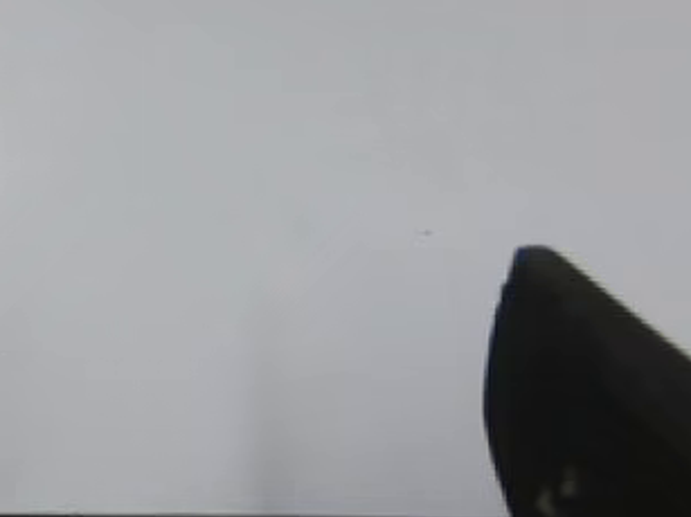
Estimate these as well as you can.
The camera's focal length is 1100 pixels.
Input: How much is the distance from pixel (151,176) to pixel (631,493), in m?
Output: 0.246
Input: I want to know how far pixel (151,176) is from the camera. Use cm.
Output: 32.2
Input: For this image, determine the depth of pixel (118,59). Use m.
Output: 0.325
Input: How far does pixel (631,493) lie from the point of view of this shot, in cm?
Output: 9.3
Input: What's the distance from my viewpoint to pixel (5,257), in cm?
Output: 31.3
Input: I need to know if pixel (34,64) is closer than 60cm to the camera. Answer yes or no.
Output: Yes.
